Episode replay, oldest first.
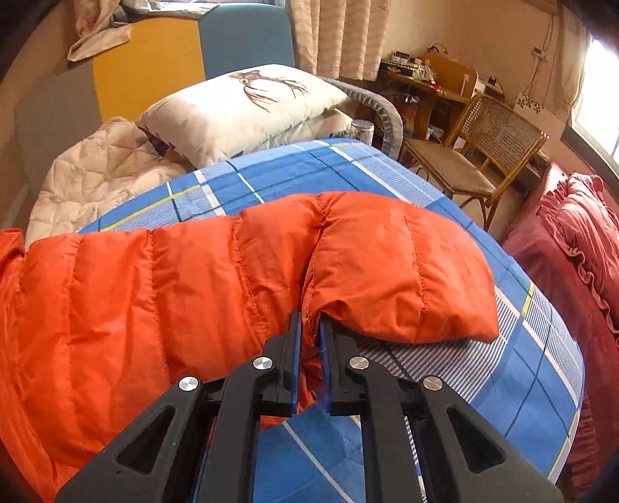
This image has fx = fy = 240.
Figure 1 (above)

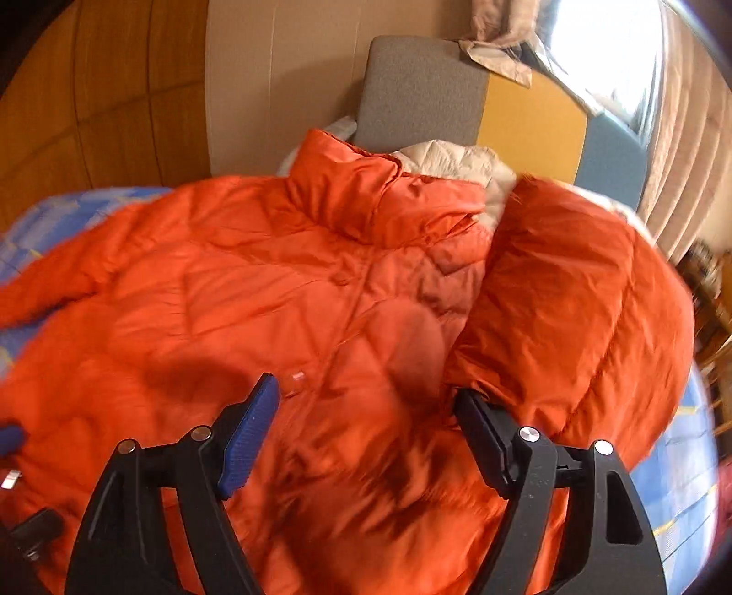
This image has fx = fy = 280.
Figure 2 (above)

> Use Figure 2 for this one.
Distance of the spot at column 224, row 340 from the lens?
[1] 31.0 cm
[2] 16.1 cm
2
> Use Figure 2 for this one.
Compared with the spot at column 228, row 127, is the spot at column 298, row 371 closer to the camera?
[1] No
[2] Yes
2
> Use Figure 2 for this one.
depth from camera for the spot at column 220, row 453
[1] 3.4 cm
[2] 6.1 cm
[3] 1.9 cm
2
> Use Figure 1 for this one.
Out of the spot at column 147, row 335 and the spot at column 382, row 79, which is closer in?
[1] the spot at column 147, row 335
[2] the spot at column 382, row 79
1
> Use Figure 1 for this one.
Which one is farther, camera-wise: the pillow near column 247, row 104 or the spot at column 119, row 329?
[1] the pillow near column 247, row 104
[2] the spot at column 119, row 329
1
